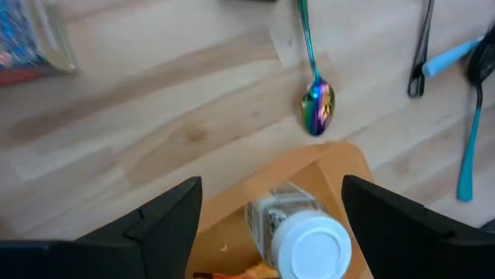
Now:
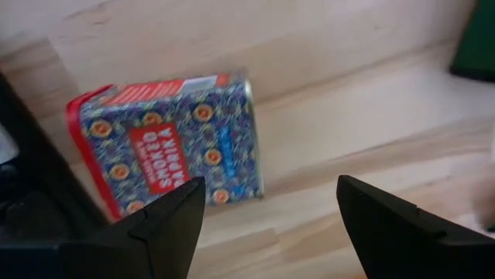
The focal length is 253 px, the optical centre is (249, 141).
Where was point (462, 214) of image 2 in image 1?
[283, 118]
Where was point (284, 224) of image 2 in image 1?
[120, 141]
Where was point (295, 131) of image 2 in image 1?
[107, 46]
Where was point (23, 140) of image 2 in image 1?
out of view
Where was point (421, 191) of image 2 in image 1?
[238, 97]
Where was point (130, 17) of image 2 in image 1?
out of view
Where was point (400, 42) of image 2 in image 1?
out of view
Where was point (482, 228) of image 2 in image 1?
[308, 132]
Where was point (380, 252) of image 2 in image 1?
on the gripper
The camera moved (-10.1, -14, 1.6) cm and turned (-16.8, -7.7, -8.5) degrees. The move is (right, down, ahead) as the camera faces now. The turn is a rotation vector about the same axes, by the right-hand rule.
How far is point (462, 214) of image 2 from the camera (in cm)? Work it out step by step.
In image 1: (283, 118)
Lens distortion: small
Corrected for the turn = (283, 118) rotated by (16.8, 7.7, 8.5) degrees = (332, 46)
Shift in y = 46 − 214 = -168 px
Pixels from centre = 46 − 141 = -95 px
Depth = (focal length × move down − pixels from centre × move ahead) / shift = (253 × (-14) − (-95) × 1.6) / (-168) = (-3542 − (-152)) / (-168) = -3390 / (-168) = 20.2 cm
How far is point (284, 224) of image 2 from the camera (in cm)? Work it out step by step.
In image 1: (120, 141)
Lens distortion: small
Corrected for the turn = (120, 141) rotated by (16.8, 7.7, 8.5) degrees = (162, 50)
Shift in y = 50 − 224 = -174 px
Pixels from centre = 50 − 141 = -91 px
Depth = (focal length × move down − pixels from centre × move ahead) / shift = (253 × (-14) − (-91) × 1.6) / (-174) = (-3542 − (-145.6)) / (-174) = -3396.4 / (-174) = 19.5 cm
